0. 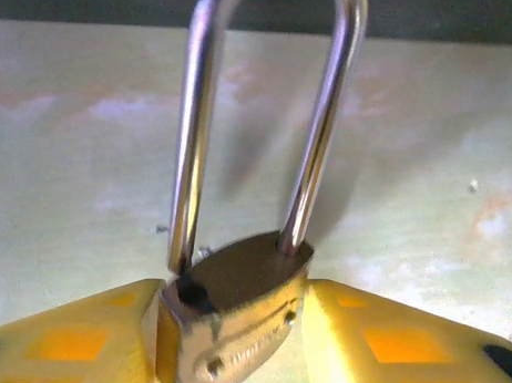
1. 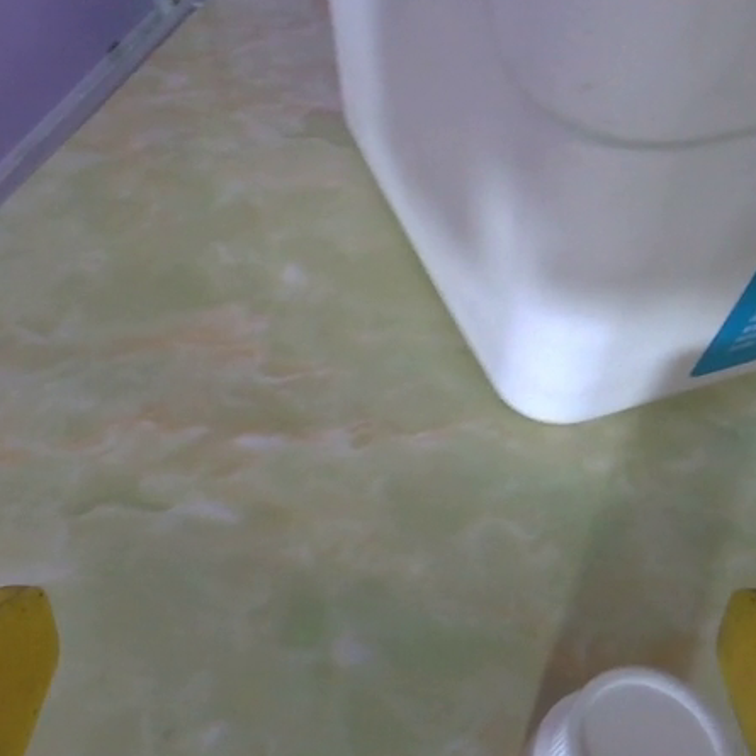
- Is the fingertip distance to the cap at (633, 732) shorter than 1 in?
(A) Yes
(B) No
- (B)
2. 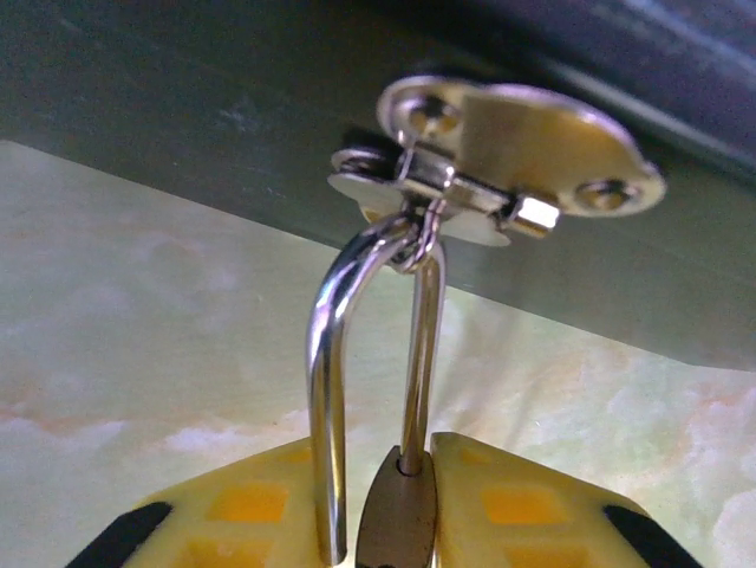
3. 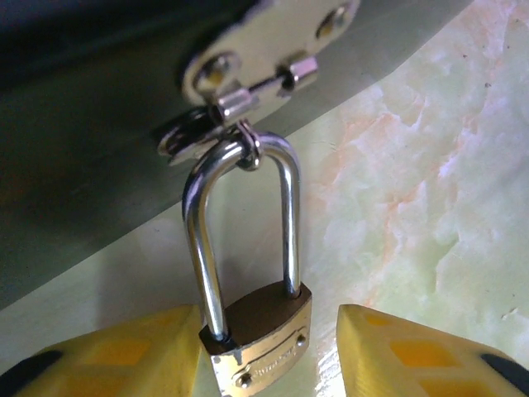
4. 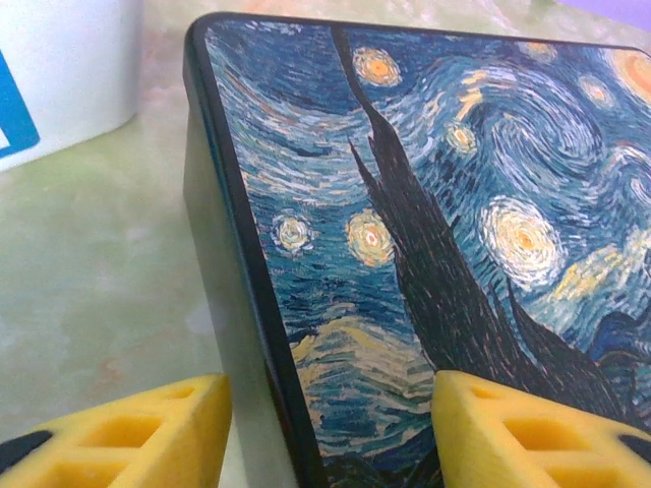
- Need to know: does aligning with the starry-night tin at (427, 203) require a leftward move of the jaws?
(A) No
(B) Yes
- (A)
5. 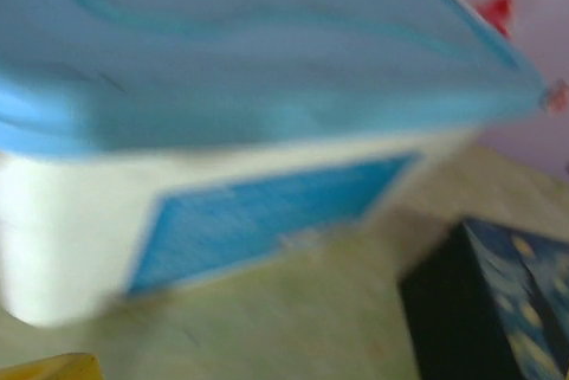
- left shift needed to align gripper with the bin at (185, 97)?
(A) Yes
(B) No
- (A)
